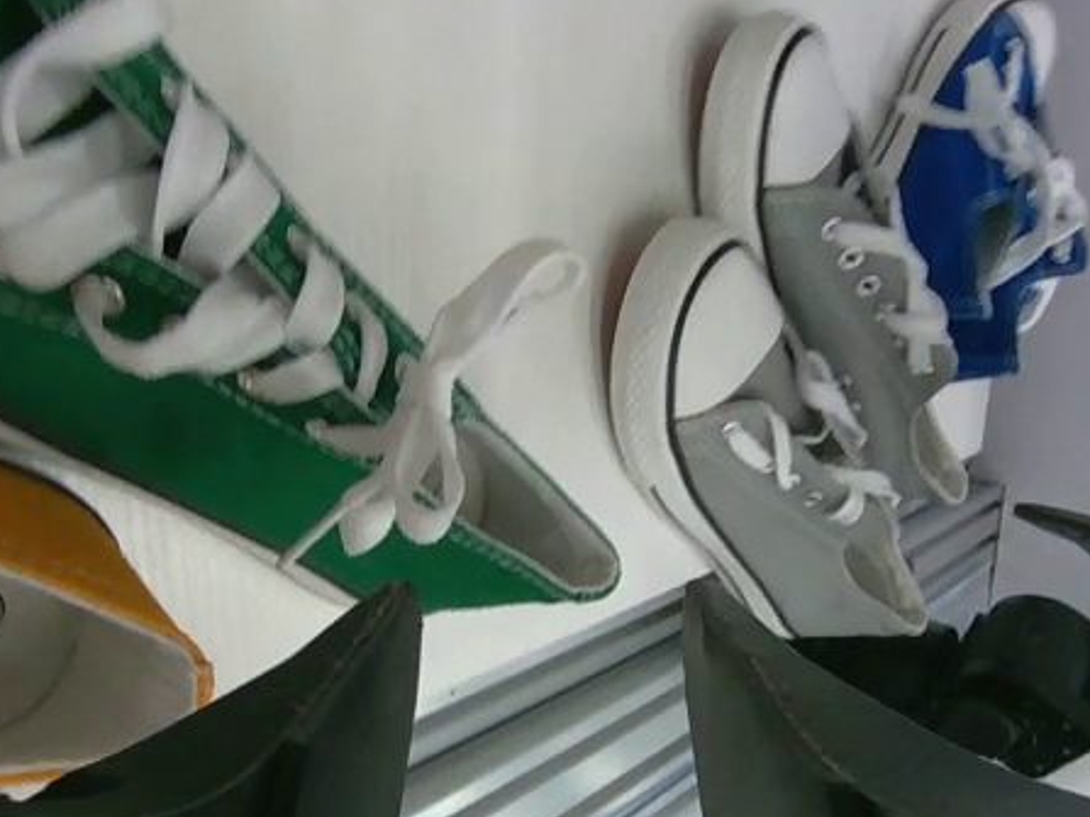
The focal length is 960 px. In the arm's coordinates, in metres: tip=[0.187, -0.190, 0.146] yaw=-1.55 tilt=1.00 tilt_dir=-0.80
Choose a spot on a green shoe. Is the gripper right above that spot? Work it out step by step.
Green shoe: pixel (86, 284)
Going straight down, the gripper lands at: (200, 489)
Offset right in the image ≈ -0.028 m
Offset up in the image ≈ 0.048 m
Image right, in the arm's axes = (cos(yaw), sin(yaw)) = (cos(-1.55), sin(-1.55)) = (0.021, -1.000)
Image up, in the arm's axes = (-sin(yaw), cos(yaw)) = (1.000, 0.021)
Move = offset right × image right + offset up × image up = -0.028 × (0.021, -1.000) + 0.048 × (1.000, 0.021) = (0.047, 0.029) m
New position = tip + move = (0.187, -0.190) + (0.047, 0.029) = (0.234, -0.161) m
Distance to move = √(0.047² + 0.029²) = 0.055 m
Lined up (within 0.02 m)? 0.055 ≥ 0.02, so no
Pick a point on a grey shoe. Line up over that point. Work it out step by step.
Grey shoe: pixel (732, 418)
Going straight down, the gripper lands at: (200, 489)
Offset right in the image ≈ 0.214 m
Offset up in the image ≈ -0.014 m, after correcting for the viewing angle (in raw pixels, the point is above the landing spot)
Image right, in the arm's axes = (cos(yaw), sin(yaw)) = (cos(-1.55), sin(-1.55)) = (0.021, -1.000)
Image up, in the arm's axes = (-sin(yaw), cos(yaw)) = (1.000, 0.021)
Move = offset right × image right + offset up × image up = 0.214 × (0.021, -1.000) + (-0.014) × (1.000, 0.021) = (-0.010, -0.214) m
New position = tip + move = (0.187, -0.190) + (-0.010, -0.214) = (0.177, -0.404) m
Distance to move = √((-0.010)² + (-0.214)²) = 0.214 m
Lined up before moving (within 0.02 m)? 0.214 ≥ 0.02, so no
